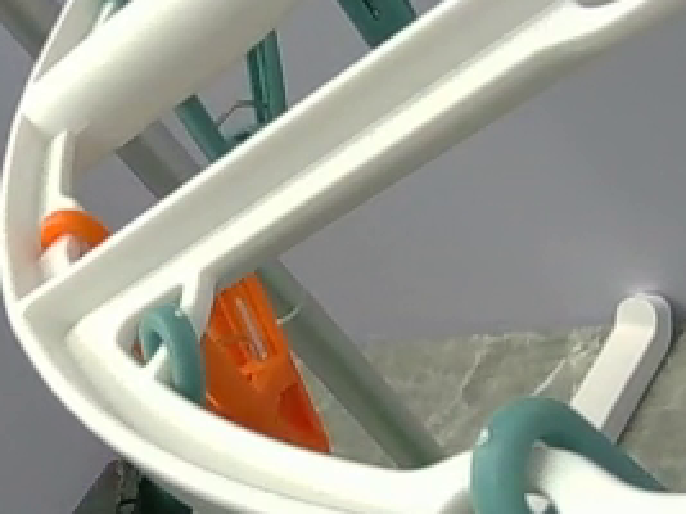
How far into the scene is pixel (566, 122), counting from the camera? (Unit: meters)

0.577 m

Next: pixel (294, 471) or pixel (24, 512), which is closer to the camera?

pixel (294, 471)

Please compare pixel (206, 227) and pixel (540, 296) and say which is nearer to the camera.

pixel (206, 227)

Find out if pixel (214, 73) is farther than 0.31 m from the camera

no

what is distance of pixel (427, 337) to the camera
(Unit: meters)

0.784 m

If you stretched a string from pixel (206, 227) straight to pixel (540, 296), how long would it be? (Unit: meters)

0.587 m

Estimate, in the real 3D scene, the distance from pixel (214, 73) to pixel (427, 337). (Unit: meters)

0.605 m

